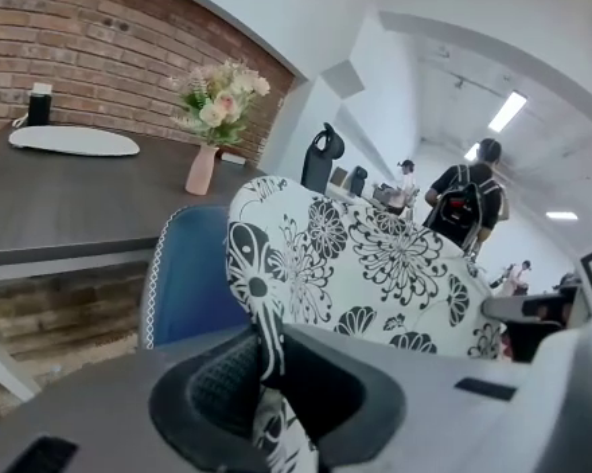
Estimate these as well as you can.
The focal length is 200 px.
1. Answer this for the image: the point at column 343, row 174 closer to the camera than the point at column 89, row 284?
no
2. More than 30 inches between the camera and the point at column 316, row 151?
yes
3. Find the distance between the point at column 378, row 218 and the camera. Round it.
Somewhere near 11 inches.
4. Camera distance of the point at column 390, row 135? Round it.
115 inches.
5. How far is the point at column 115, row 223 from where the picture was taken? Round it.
Maybe 10 inches.
